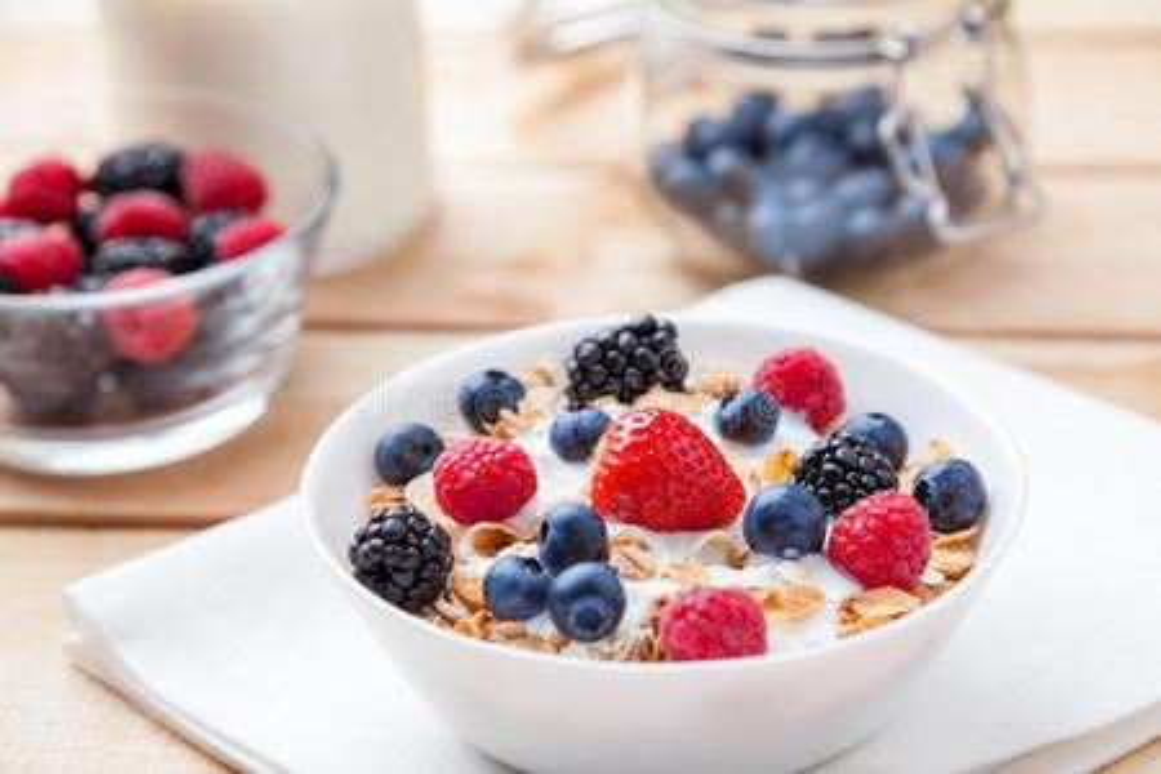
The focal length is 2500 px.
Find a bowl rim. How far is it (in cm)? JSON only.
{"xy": [723, 664], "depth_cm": 43.4}
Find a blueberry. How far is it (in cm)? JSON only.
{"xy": [785, 522], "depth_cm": 46.8}
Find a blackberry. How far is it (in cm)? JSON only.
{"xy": [625, 362], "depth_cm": 52.8}
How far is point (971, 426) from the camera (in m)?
0.513
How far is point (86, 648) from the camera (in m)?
0.527
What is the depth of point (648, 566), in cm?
47.2
